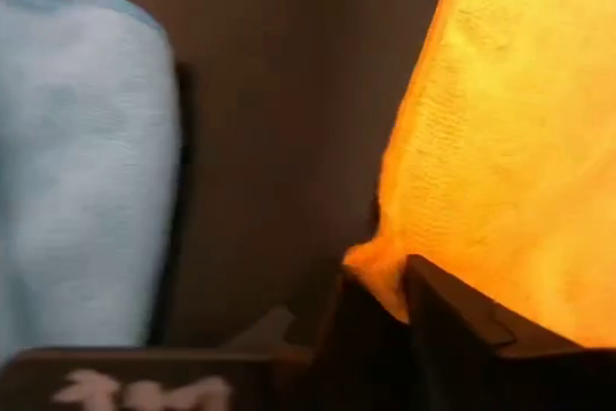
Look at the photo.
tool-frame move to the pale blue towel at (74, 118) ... left 0.091 m, up 0.041 m, forward 0.020 m
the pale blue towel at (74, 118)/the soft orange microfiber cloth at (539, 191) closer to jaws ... the soft orange microfiber cloth
